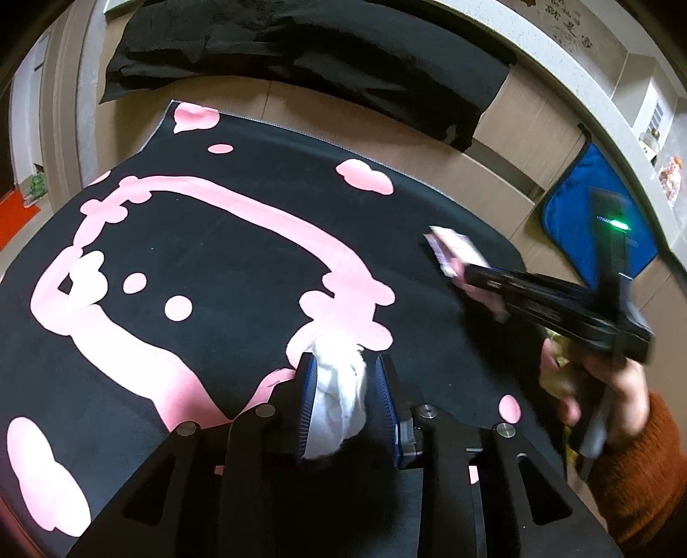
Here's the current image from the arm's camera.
**What's the 3D distance the spot at pixel (260,155) to the crumpled white tissue at (339,395)?**
Close to 304 millimetres.

**Out of the spot at pixel (232,405) and the spot at pixel (292,89), which one is the farther away?**
The spot at pixel (292,89) is deeper.

**Which object lies further away from the lens, the spot at pixel (260,155) or the crumpled white tissue at (339,395)?**
The spot at pixel (260,155) is further.

**If you measured straight from the spot at pixel (495,163) to the spot at pixel (292,89) with a ruler, what would you get?**
Just about 309 millimetres.

**Estimate depth: the spot at pixel (366,515).**
About 103 millimetres.

**Range to the spot at pixel (144,271)?**
Depth: 150 millimetres.

**what depth is the spot at pixel (495,163) at**
It's 308 millimetres away.

**How far does the spot at pixel (211,269) lie from the point of view of this shot?**
Roughly 172 millimetres from the viewpoint.

